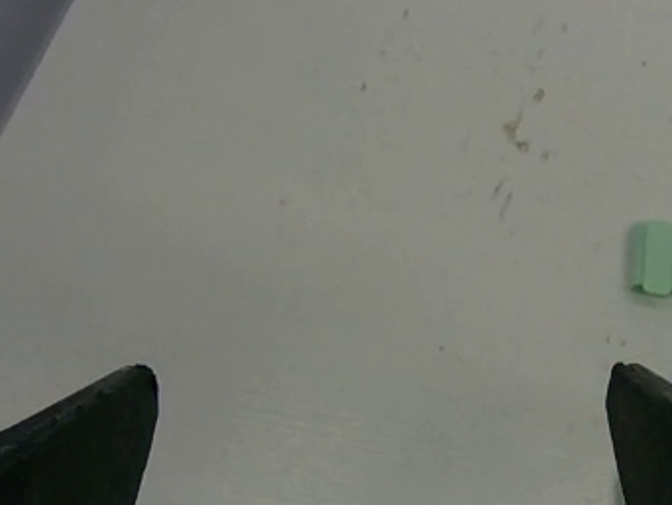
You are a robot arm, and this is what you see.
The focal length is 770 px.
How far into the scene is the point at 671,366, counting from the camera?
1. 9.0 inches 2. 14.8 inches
2.
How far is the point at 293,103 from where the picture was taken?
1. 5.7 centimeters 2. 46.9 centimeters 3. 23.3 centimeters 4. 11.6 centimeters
2.
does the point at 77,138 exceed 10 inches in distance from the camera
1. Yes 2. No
1.
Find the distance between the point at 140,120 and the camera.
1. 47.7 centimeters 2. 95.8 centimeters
1.
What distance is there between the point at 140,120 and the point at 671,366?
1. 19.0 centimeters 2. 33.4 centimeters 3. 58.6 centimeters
2.
